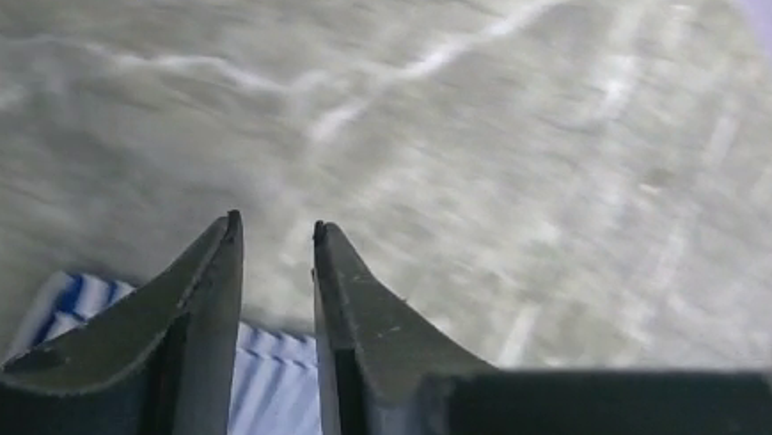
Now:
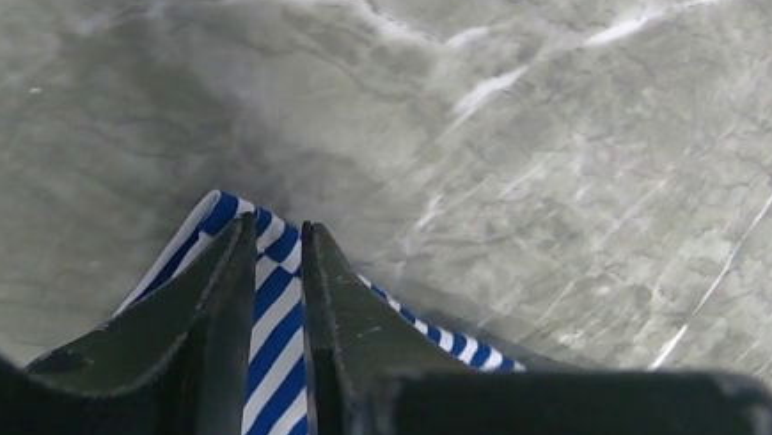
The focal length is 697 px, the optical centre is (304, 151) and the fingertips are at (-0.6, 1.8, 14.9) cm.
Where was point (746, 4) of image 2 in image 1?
[524, 33]
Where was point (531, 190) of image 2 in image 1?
[383, 200]
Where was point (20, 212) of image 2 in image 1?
out of view
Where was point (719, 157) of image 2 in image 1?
[530, 155]
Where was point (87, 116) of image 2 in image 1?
[5, 176]
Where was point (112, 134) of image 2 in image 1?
[27, 189]
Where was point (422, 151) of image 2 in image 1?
[287, 176]
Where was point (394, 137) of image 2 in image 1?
[263, 167]
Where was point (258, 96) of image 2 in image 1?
[145, 145]
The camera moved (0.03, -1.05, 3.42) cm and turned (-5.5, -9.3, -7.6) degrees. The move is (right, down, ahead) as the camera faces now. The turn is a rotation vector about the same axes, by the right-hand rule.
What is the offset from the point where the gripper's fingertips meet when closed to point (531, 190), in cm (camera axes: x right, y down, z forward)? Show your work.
In image 1: (383, 200)
Lens distortion: small
Corrected for the turn = (383, 200) rotated by (5.5, 9.3, 7.6) degrees = (497, 152)
Parallax in y = 152 - 190 = -38 px
Pixels from centre = 152 - 151 = 1 px
Depth = (focal length * move down - pixels from centre * move ahead) / parallax = (697 * (-1.05) - 1 * 3.42) / (-38) = (-731.85 - 3.42) / (-38) = -735.27 / (-38) = 19.3 cm
Right of the camera = (x - centre x) * depth / focal length = (531 - 304) * 19.3 / 697 = 6.3 cm
Down from the camera = (y - centre y) * depth / focal length = (190 - 151) * 19.3 / 697 = 1.1 cm
From the fingertips = (right, down, depth) - fingertips = (6.3, 1.1, 19.3) - (-0.6, 1.8, 14.9) = (6.9, -0.7, 4.4) cm
Between the fingers? no
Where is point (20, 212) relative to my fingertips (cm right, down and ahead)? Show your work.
In image 1: out of view, so can't triangulate
Estimated depth: about 13.4 cm
Right of the camera = (x - centre x) * depth / focal length = (20 - 304) * 13.4 / 697 = -5.5 cm
Down from the camera = (y - centre y) * depth / focal length = (212 - 151) * 13.4 / 697 = 1.2 cm
From the fingertips = (right, down, depth) - fingertips = (-5.5, 1.2, 13.4) - (-0.6, 1.8, 14.9) = (-4.9, -0.6, -1.5) cm
Between the fingers? maybe
